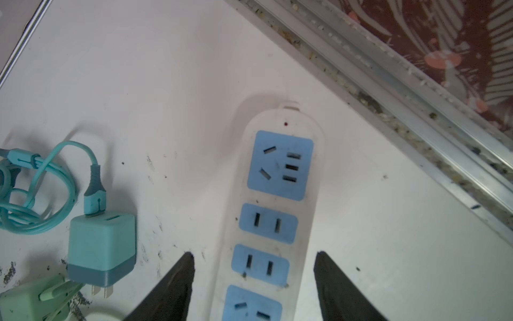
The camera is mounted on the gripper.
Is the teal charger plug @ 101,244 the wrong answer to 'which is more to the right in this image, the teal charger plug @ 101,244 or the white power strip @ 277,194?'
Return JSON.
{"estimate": "yes"}

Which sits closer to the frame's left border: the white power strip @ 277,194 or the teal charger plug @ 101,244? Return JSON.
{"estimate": "the teal charger plug"}

